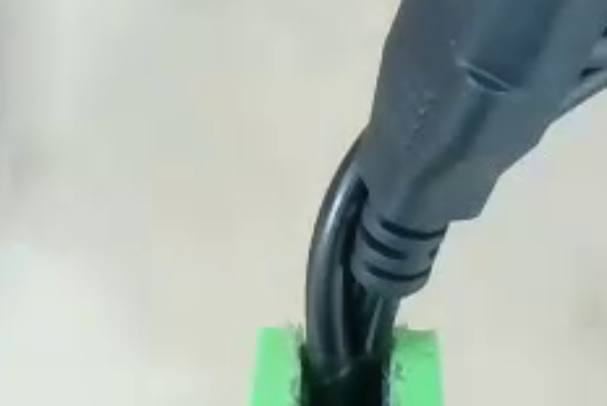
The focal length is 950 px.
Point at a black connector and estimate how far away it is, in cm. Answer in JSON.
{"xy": [493, 37], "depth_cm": 9.8}
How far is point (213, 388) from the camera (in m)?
0.22
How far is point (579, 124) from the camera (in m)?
0.20
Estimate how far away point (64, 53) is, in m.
0.19
